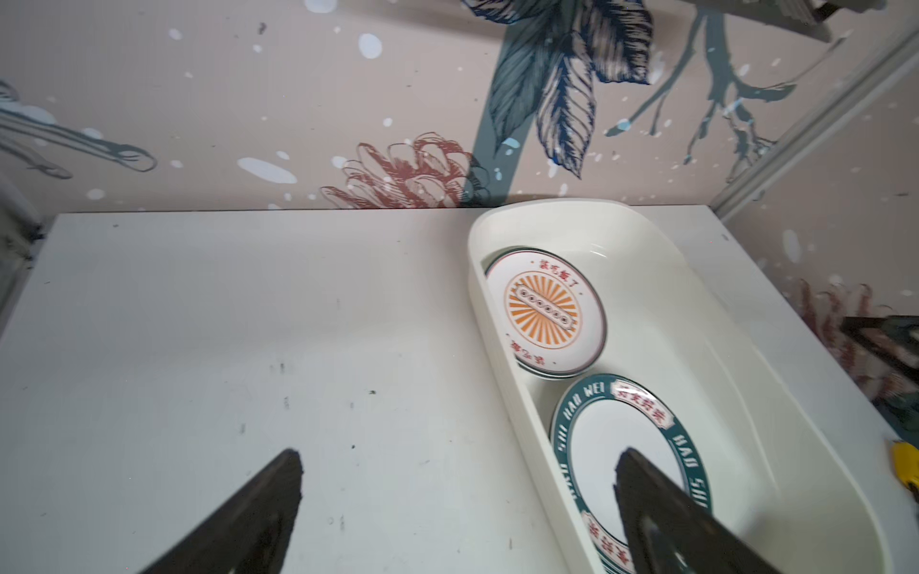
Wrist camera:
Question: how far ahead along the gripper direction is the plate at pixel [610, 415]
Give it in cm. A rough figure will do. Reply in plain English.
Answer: Around 21 cm to go.

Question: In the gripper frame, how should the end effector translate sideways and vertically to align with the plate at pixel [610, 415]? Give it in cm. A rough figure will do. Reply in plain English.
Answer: You'd move 18 cm to the right and 22 cm down.

